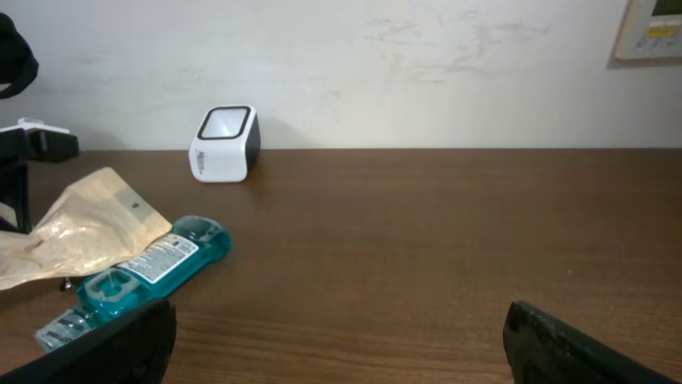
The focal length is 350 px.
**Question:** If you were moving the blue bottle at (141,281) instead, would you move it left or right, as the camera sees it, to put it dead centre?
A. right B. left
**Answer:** A

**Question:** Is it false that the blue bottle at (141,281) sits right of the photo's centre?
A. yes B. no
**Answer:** A

